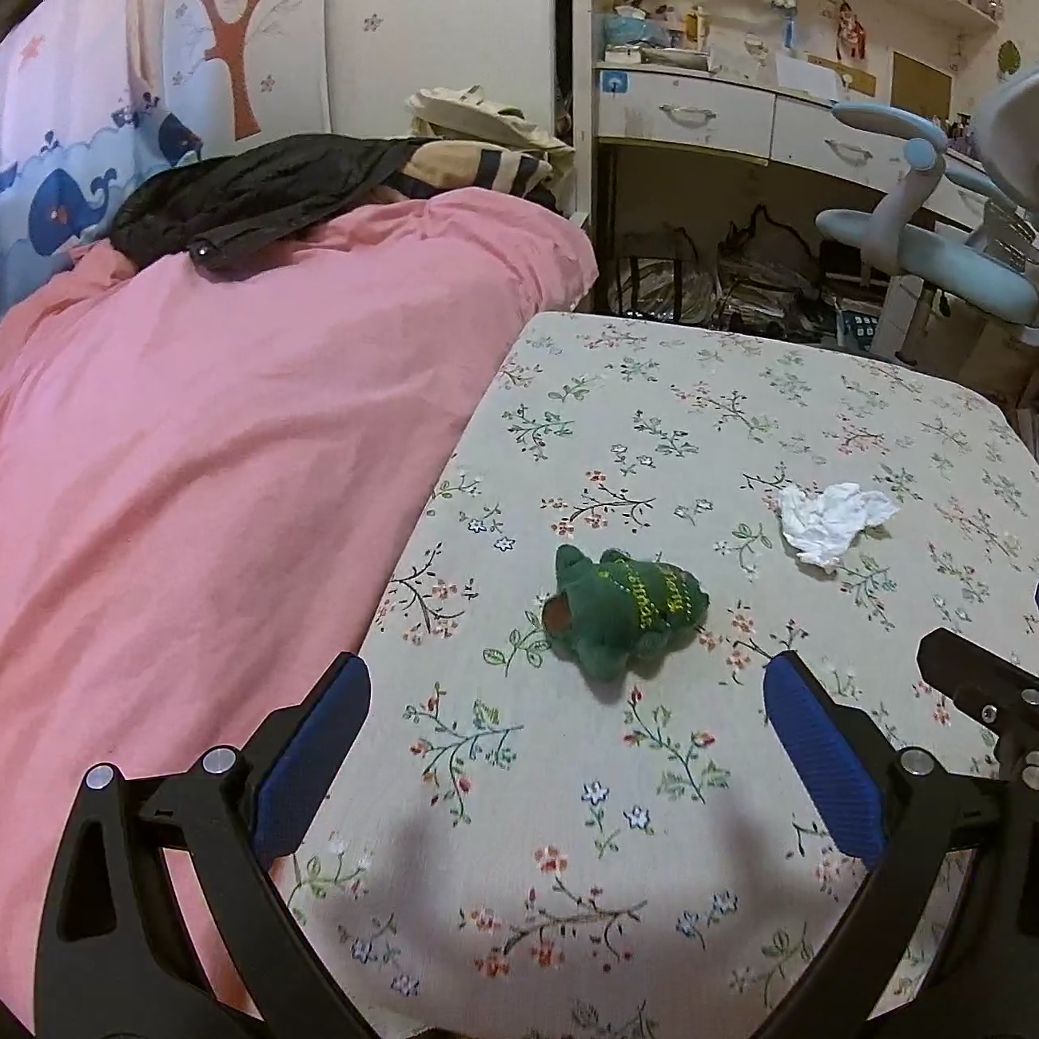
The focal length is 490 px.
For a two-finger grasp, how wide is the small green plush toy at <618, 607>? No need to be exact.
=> About 2 inches, judging by the image.
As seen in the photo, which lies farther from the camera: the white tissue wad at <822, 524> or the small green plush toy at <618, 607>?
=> I think the white tissue wad.
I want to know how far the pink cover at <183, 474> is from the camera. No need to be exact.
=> 7 inches from the camera.
